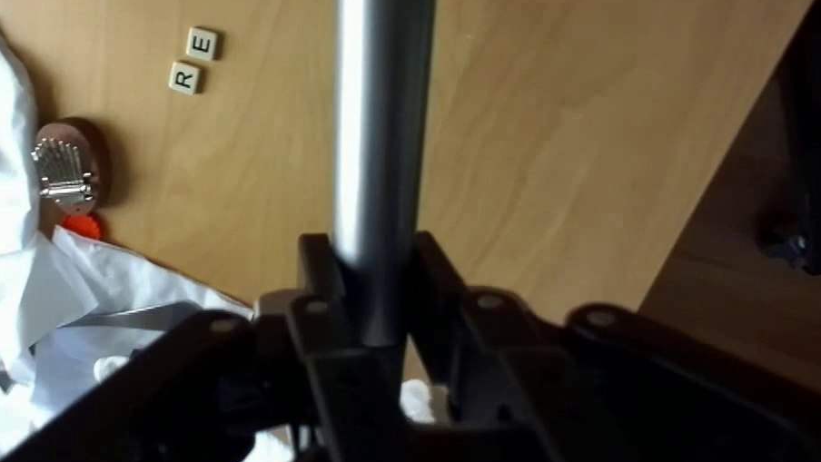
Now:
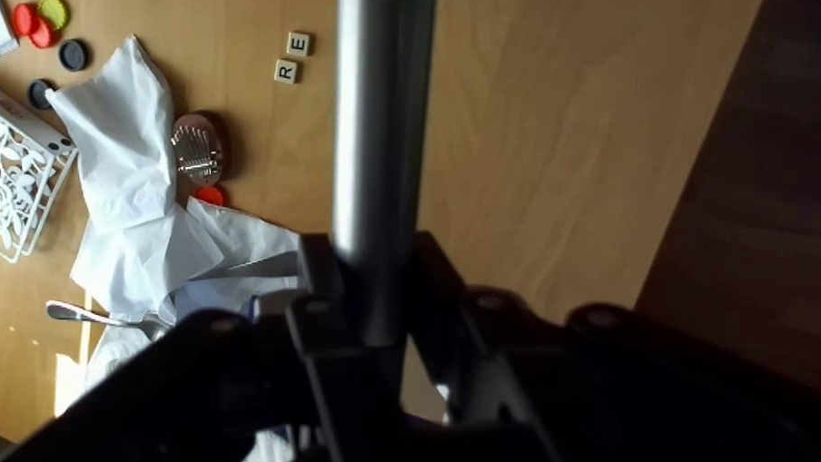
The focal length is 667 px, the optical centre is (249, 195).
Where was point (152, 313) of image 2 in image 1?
[5, 364]
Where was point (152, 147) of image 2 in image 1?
[8, 160]
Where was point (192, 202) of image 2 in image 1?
[60, 233]
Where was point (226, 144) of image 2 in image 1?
[104, 164]
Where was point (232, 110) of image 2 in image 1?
[114, 121]
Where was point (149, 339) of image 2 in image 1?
[4, 391]
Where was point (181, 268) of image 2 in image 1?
[42, 313]
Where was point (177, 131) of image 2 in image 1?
[40, 143]
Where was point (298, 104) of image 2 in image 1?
[198, 121]
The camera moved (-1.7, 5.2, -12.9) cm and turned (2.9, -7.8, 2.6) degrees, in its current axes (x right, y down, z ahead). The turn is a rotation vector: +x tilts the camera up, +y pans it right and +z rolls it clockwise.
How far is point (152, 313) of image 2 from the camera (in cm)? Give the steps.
In image 1: (5, 364)
Lens distortion: small
Without the rotation = (5, 364) rotated by (-2.9, 7.8, -2.6) degrees = (109, 402)
Disparity in y = 402 - 313 = 89 px
Pixels from centre = 402 - 195 = 207 px
Depth = (focal length * move down - pixels from centre * move ahead) / disparity = (667 * 5.2 - 207 * (-12.9)) / 89 = (3468.4 - (-2670.3)) / 89 = 6138.7 / 89 = 69.0 cm
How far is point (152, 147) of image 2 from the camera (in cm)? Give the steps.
In image 1: (8, 160)
Lens distortion: small
Without the rotation = (8, 160) rotated by (-2.9, 7.8, -2.6) degrees = (106, 203)
Disparity in y = 203 - 147 = 56 px
Pixels from centre = 203 - 195 = 8 px
Depth = (focal length * move down - pixels from centre * move ahead) / disparity = (667 * 5.2 - 8 * (-12.9)) / 56 = (3468.4 - (-103.2)) / 56 = 3571.6 / 56 = 63.8 cm
